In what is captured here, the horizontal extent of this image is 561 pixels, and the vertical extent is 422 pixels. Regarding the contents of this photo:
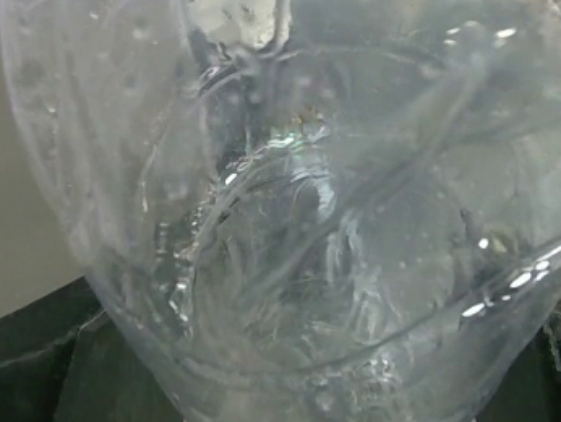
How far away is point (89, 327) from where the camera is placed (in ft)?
0.285

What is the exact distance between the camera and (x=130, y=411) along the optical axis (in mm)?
100

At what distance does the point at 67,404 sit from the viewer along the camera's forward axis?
79 mm

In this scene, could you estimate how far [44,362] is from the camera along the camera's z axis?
0.241 feet

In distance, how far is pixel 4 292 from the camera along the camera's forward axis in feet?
1.822

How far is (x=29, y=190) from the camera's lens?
615mm

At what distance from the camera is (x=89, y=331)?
0.086 meters

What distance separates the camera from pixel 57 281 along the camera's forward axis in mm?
567
